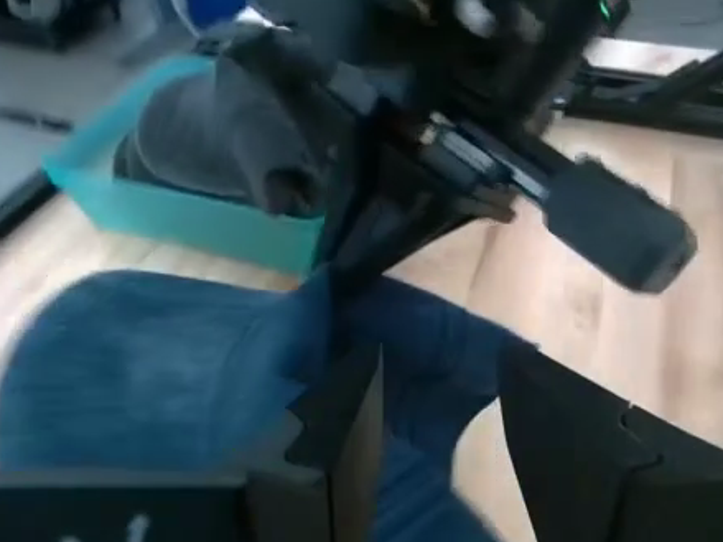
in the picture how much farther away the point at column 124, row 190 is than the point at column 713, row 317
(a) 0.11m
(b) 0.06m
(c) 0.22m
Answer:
b
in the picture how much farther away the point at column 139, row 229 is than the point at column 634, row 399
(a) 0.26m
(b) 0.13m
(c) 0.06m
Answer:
b
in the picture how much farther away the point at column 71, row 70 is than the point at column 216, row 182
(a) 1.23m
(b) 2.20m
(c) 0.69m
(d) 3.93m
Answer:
b
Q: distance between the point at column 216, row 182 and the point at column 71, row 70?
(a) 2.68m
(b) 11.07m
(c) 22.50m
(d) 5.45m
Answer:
a
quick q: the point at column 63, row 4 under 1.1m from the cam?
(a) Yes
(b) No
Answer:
b
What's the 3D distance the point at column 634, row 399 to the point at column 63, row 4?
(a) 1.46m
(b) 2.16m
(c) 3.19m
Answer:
c
